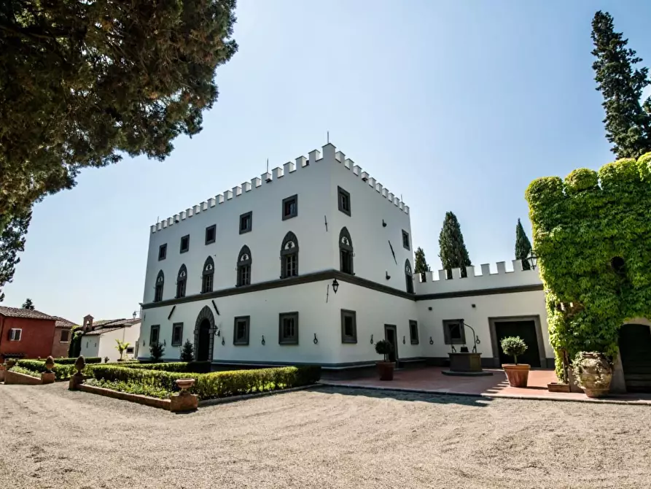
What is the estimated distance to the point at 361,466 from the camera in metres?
4.55

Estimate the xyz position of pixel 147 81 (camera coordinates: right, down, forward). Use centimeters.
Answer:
(-282, -258, 537)

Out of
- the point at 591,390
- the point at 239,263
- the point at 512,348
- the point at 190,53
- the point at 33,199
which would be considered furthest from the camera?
the point at 239,263

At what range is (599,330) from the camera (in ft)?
31.1

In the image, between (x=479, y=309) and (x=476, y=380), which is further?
(x=479, y=309)

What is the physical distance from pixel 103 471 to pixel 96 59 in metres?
6.09

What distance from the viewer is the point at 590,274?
990 centimetres

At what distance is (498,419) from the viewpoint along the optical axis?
697 cm

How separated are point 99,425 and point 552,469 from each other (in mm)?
7951

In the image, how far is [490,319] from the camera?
18781 millimetres

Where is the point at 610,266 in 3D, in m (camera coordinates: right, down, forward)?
(8.29, 0.63, 9.84)

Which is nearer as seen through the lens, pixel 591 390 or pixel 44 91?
pixel 44 91

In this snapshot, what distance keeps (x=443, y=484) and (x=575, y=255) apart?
29.5 ft

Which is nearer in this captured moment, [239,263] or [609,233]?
[609,233]

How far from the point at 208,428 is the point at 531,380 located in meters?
11.5

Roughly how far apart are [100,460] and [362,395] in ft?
23.2

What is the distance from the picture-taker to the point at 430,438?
577cm

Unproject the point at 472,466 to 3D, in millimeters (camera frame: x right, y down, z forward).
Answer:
(1958, 2942, 4504)

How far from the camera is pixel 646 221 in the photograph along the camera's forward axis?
943 centimetres

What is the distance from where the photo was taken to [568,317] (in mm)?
10078

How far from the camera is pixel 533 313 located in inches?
696

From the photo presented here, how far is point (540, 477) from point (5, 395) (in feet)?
50.7

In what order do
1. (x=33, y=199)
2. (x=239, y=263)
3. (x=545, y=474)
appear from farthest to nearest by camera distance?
(x=239, y=263) → (x=33, y=199) → (x=545, y=474)
